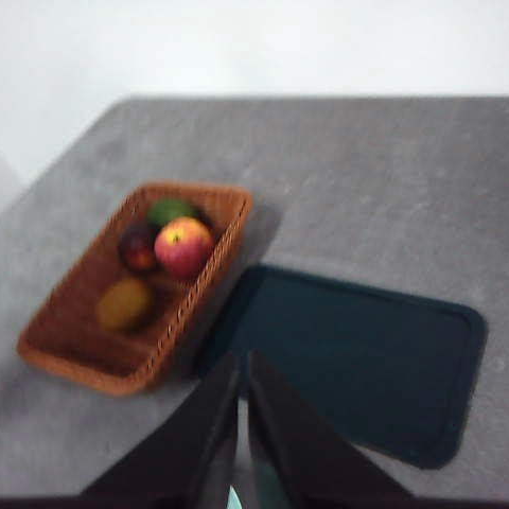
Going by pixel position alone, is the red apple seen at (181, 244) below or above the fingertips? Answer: Above
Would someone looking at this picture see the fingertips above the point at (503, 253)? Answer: No
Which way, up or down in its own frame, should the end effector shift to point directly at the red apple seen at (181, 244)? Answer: Down
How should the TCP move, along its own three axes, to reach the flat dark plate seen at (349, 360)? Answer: Right by 0.107 m; down by 0.197 m; forward by 0.297 m
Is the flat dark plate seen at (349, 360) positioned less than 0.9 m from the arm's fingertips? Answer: Yes
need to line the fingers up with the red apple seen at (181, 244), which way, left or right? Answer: left
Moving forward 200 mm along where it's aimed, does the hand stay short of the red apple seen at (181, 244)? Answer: Yes
